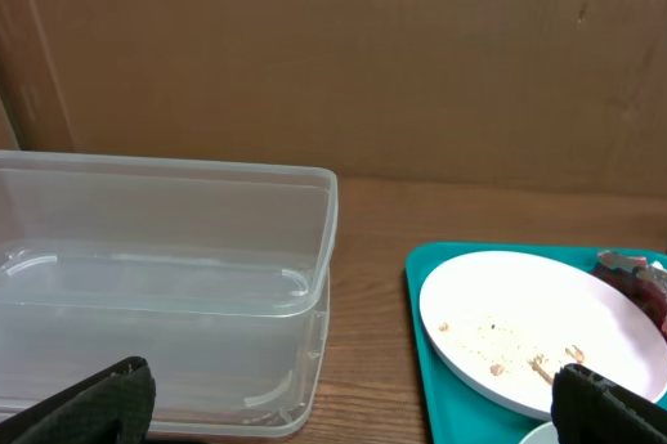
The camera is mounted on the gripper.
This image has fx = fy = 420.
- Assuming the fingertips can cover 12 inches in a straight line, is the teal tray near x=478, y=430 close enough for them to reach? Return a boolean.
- true
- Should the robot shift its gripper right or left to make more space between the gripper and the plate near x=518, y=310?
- left
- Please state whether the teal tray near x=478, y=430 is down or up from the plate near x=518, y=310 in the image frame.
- down
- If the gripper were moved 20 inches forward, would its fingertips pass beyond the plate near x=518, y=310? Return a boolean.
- true
